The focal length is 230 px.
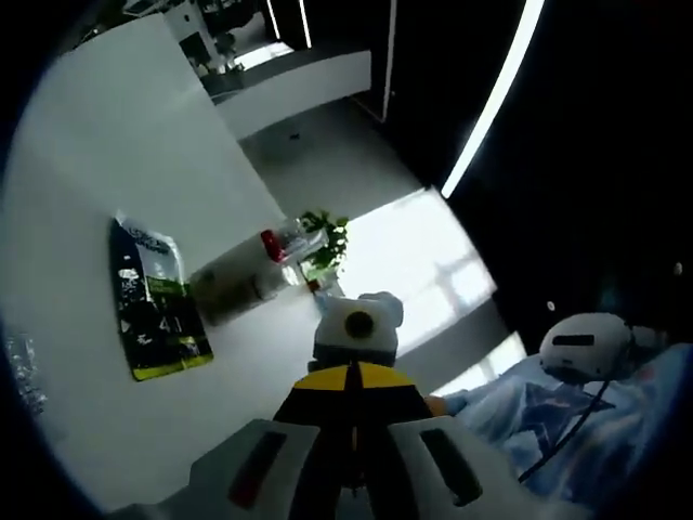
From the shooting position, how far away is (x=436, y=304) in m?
2.64

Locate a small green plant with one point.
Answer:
(331,234)

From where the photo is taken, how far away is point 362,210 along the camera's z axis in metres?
2.92

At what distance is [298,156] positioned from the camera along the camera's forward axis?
10.082 ft

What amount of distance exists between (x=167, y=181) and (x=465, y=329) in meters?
3.06

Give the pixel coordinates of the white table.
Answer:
(119, 163)

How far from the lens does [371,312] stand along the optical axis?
0.657 feet

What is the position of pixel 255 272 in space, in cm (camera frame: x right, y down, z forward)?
(-11.0, 1.4, 24.9)

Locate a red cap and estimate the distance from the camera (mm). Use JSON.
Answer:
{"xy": [273, 245], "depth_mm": 247}

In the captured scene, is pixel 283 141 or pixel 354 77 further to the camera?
pixel 283 141

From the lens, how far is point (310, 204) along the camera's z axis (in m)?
2.91

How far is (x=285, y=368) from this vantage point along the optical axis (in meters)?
0.39

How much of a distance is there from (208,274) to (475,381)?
3.23m

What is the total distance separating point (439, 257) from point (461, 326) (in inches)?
37.09

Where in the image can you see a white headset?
(585, 345)

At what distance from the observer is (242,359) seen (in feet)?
0.90

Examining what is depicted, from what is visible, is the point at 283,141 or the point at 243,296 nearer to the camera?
the point at 243,296

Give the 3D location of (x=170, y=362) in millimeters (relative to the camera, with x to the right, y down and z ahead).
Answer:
(-162, 92, 143)

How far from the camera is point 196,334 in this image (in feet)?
0.66

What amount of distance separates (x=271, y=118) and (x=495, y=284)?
3.78 metres

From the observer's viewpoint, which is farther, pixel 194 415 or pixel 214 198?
pixel 214 198
